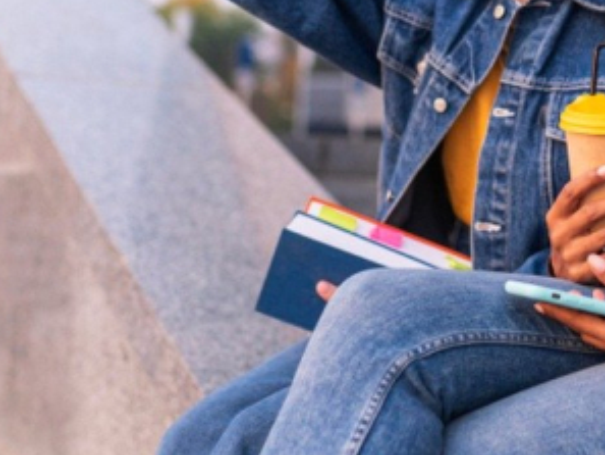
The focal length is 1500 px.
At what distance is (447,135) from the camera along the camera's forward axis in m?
2.70

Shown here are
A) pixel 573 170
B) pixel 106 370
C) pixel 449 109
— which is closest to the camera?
pixel 573 170

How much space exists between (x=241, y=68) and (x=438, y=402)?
2019 centimetres

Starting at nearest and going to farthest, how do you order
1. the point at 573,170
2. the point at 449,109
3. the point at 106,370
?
the point at 573,170 < the point at 449,109 < the point at 106,370

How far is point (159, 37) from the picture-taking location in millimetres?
4583

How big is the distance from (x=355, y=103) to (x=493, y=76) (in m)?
13.0

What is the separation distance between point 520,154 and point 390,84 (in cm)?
42

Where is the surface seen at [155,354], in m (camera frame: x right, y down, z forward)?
(-0.28, 0.25, 3.04)

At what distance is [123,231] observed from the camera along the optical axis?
3345mm

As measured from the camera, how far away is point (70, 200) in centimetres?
362

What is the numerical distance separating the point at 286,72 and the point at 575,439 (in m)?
32.2

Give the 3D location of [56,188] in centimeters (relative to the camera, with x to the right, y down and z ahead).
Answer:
(-59, -10, 373)

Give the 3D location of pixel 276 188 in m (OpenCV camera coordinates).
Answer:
(-0.07, -0.10, 3.85)

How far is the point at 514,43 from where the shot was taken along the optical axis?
8.64ft

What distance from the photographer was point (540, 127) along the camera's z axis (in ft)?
8.26

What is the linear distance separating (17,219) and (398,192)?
5.38ft

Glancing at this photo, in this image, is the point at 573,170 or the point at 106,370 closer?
the point at 573,170

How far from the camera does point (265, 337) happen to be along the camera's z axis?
9.83ft

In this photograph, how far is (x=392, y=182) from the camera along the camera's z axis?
9.12 feet

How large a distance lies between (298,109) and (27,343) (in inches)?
549

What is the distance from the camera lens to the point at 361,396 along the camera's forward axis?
183 centimetres

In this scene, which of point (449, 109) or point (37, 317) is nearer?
point (449, 109)
